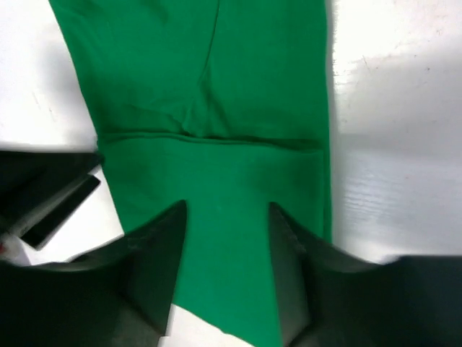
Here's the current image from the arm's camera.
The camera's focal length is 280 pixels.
**How far must the end effector move forward until its tips are level with the flat t-shirt at pixel <210, 72> in centimeters?**
8

**Do I correct left or right to get aligned with the flat t-shirt at pixel <210, 72>?**
left

